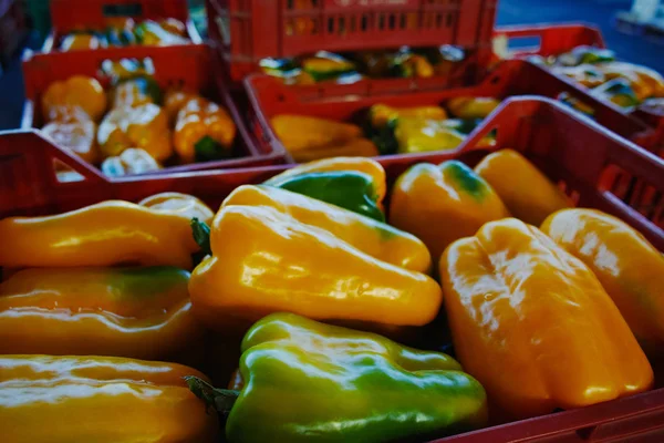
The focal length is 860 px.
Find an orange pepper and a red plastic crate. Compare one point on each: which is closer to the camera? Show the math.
Orange pepper: pixel (536, 322), depth ≈ 48.6 cm
Red plastic crate: pixel (374, 93), depth ≈ 104.2 cm
Depths: 48.6 < 104.2
Closer: orange pepper
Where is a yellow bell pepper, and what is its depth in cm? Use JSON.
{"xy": [300, 276], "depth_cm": 50.6}
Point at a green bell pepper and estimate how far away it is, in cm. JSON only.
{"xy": [338, 191], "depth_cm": 59.9}
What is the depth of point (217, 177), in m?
0.657
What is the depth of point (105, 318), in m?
0.527
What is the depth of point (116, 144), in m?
0.934
